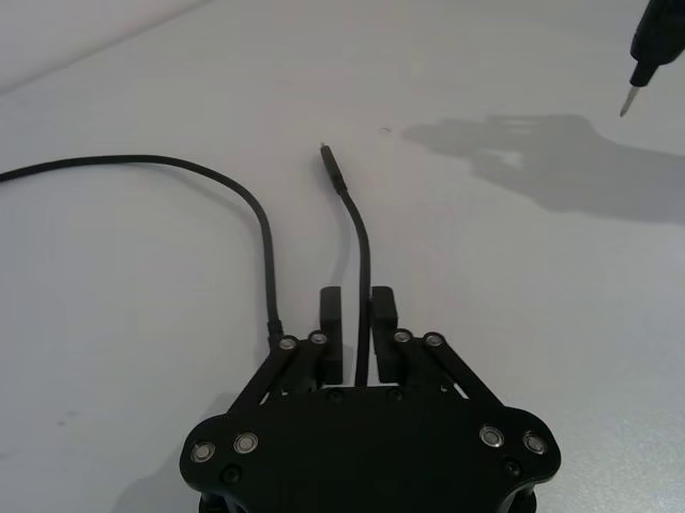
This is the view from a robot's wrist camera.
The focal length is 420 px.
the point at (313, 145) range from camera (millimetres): 280
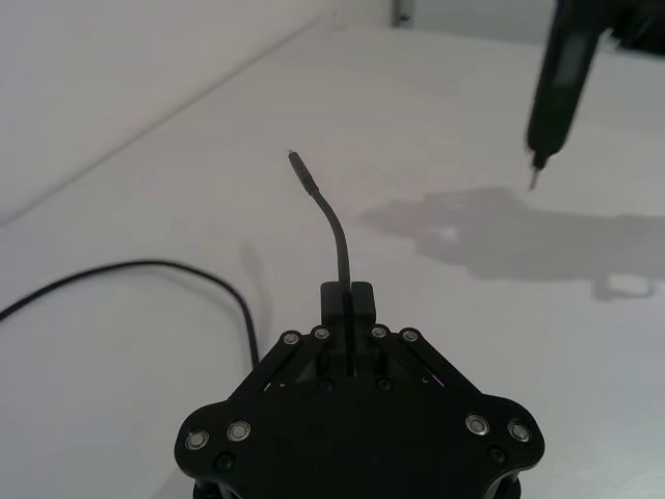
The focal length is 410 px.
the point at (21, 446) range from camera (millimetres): 225
